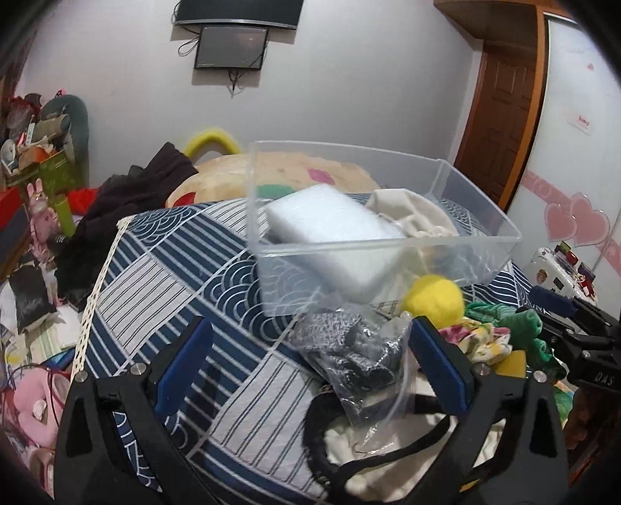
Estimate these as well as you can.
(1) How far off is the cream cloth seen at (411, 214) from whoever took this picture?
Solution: About 20.3 centimeters
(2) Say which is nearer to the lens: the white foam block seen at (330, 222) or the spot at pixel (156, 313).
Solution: The spot at pixel (156, 313)
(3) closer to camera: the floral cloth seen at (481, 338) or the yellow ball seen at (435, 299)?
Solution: The floral cloth
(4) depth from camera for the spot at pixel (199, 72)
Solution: About 97.6 centimeters
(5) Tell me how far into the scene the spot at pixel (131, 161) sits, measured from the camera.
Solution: About 112.8 centimeters
